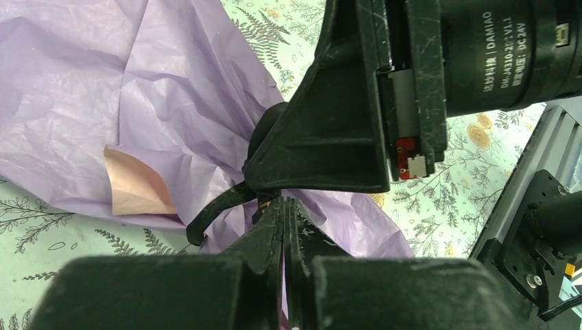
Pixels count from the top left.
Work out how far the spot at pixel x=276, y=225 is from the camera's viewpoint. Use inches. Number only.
4.0
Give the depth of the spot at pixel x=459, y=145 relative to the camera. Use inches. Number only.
15.0
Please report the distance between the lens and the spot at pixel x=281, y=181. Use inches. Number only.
6.2
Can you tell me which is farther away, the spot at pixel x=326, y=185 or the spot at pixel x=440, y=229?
spot at pixel x=440, y=229
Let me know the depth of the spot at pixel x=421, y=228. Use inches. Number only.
11.7
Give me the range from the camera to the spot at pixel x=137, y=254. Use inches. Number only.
7.9
